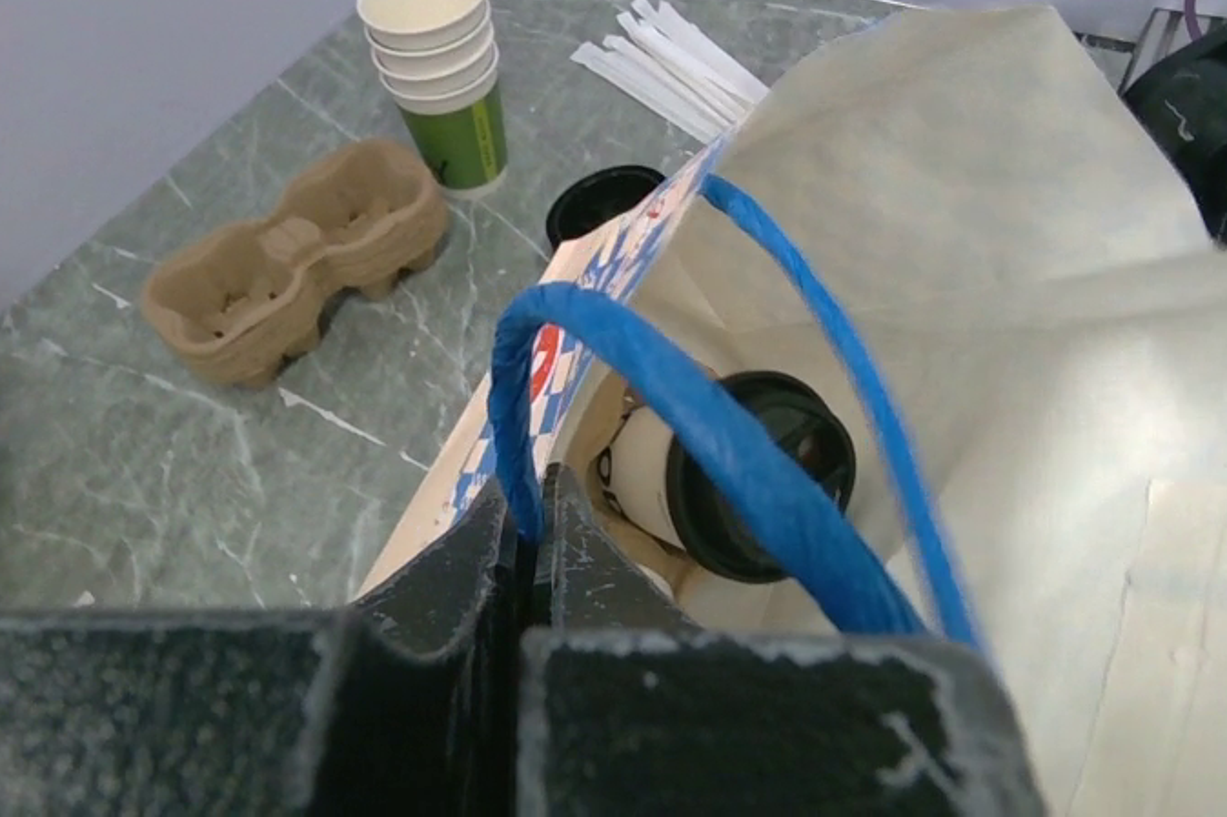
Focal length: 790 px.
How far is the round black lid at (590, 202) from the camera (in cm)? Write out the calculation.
Physical span ≈ 8.5 cm
Edge pixels: (546, 228), (650, 168)
Span in the image = √((650 − 546)² + (228 − 168)²) = 120 px
Distance = focal length × physical span / span in the image = 790 × 8.5 / 120 = 56.0 cm
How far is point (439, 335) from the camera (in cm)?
57.1
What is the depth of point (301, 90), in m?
0.76
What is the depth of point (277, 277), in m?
0.55
